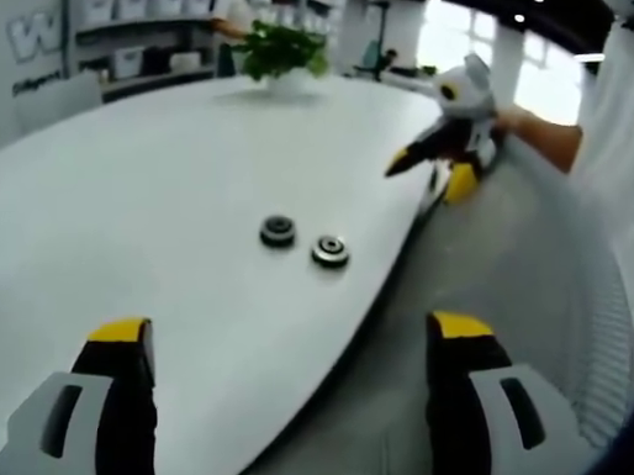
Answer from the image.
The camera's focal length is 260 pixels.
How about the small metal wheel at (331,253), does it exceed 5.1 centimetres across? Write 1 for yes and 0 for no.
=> 0
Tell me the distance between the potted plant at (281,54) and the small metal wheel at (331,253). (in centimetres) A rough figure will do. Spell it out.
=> seventy-eight centimetres
